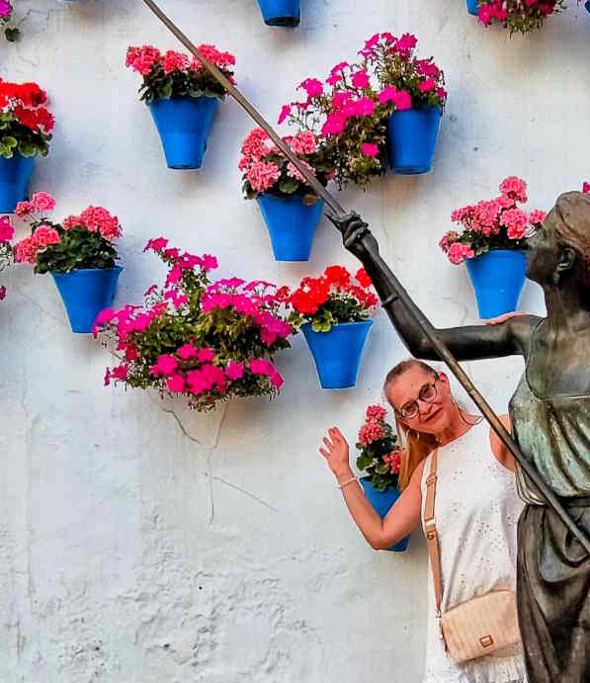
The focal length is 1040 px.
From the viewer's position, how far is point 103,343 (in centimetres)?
413

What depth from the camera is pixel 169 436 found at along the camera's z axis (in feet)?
13.5

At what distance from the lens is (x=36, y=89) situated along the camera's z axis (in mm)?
4022

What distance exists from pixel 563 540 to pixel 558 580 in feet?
0.32

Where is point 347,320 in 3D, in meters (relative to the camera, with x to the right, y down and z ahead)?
(0.19, -0.07, 3.76)

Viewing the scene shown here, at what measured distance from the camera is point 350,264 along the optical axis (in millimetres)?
3987

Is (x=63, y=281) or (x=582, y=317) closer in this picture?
(x=582, y=317)

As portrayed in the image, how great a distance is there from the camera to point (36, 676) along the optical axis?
4.21 metres

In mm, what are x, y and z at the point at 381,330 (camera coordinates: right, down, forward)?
(336, -42, 3975)

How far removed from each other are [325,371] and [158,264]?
2.67ft

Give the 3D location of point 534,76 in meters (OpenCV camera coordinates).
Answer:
(0.91, -1.01, 3.88)

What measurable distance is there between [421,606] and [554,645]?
1.48 m

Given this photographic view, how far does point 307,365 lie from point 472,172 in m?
0.97

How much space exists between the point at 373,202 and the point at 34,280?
1350 millimetres

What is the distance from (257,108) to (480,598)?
2021 mm

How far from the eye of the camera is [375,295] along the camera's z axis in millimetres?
3818

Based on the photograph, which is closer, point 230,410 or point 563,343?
point 563,343

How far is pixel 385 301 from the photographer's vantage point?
281 centimetres

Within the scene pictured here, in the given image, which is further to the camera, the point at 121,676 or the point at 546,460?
the point at 121,676

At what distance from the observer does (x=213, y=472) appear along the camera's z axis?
13.4 ft

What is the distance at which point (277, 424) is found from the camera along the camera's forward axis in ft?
13.3
